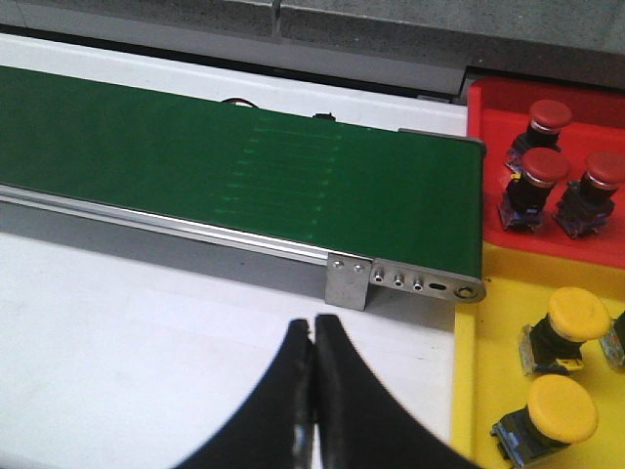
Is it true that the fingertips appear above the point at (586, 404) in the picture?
yes

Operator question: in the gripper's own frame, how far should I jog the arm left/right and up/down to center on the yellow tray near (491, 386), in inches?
5.1 to the right, then 6.6 down

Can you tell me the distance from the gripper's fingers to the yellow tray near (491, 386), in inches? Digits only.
11.3

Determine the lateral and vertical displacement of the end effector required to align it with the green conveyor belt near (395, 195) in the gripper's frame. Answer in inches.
2.6 to the right, then 1.7 down

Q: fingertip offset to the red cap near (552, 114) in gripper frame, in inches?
8.5 to the right, then 0.3 up, then 13.9 forward

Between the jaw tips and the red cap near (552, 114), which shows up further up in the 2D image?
the red cap near (552, 114)

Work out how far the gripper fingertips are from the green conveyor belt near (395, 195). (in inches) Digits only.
11.2

